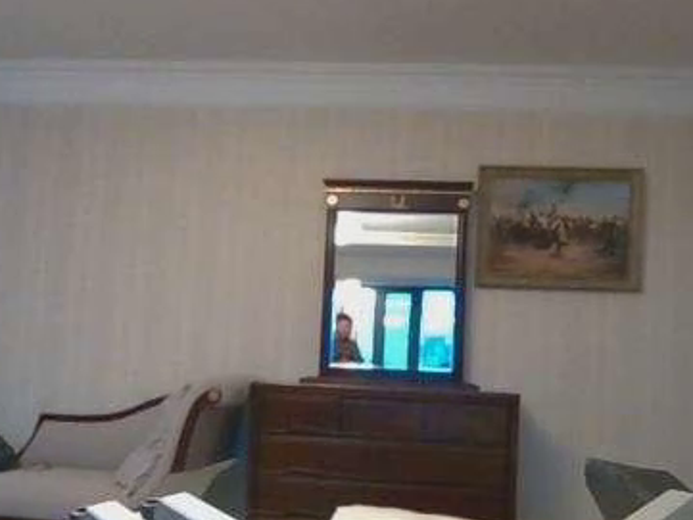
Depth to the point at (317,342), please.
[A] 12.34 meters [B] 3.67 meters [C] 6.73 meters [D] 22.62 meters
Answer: [B]
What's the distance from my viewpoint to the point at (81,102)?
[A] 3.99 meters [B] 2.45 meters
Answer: [A]
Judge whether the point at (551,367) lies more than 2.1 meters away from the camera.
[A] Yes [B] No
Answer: [A]
